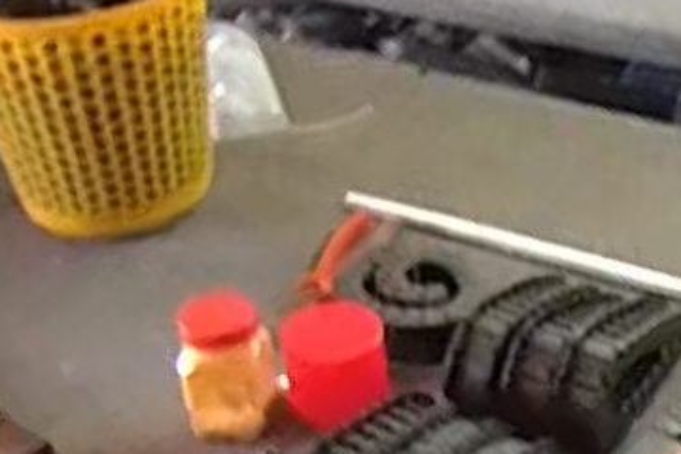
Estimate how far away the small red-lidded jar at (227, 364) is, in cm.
79.9
